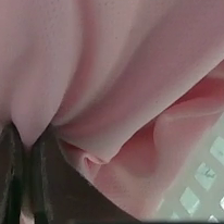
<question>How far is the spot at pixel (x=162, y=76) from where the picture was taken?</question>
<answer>12.8 centimeters</answer>
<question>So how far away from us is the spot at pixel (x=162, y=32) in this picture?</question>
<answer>12.7 centimeters</answer>
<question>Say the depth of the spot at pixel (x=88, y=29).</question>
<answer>11.9 centimeters</answer>
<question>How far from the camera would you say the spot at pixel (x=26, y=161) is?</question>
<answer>11.3 centimeters</answer>
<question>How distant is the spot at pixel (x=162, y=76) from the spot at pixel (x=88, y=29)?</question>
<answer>2.6 centimeters</answer>
